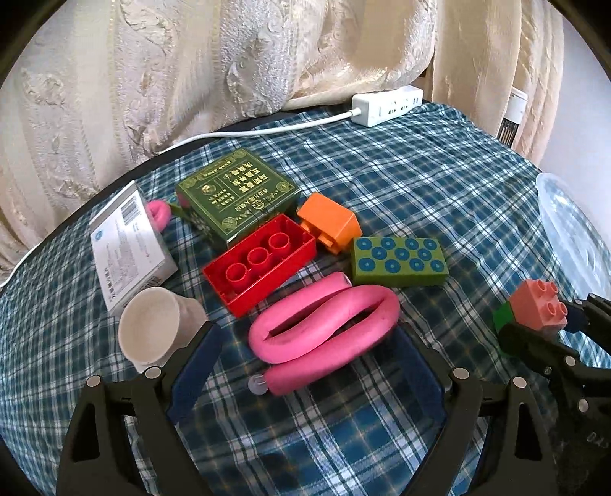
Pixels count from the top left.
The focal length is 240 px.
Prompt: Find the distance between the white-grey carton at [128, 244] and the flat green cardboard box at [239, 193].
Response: ~3.7 in.

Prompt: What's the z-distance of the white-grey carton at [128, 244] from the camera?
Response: ~5.4 in.

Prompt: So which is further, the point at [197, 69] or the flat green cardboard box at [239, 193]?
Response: The point at [197, 69].

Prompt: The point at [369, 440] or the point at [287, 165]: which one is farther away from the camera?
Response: The point at [287, 165].

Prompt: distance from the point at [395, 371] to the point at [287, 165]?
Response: ~8.1 in.

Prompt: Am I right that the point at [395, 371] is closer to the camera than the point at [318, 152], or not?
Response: Yes.

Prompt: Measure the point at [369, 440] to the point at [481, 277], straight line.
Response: ~5.1 in.

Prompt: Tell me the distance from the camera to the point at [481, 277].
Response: ~5.3 in.

